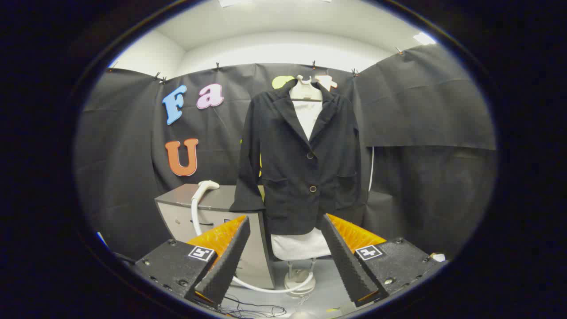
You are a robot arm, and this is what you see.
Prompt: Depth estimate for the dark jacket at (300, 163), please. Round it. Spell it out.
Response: eighteen inches

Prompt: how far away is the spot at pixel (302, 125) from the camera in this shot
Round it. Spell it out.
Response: eighteen inches

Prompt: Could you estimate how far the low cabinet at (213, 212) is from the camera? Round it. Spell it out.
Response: seventeen inches

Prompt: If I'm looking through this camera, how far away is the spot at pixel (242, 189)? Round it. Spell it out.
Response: nineteen inches

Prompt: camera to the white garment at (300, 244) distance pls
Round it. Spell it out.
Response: sixteen inches

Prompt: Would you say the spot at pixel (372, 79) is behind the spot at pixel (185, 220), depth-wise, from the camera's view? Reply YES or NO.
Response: YES

